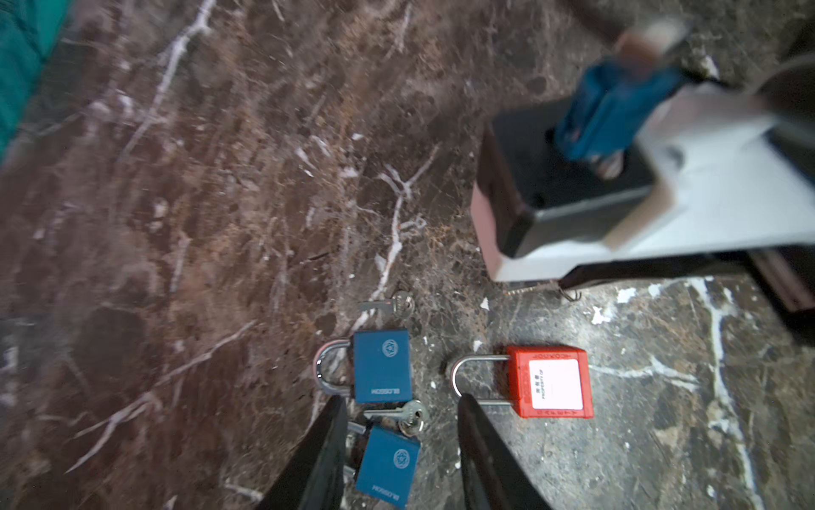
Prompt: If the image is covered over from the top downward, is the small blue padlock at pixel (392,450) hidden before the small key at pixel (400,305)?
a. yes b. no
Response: b. no

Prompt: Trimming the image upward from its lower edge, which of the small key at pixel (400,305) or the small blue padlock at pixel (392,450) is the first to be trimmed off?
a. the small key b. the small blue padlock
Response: b. the small blue padlock

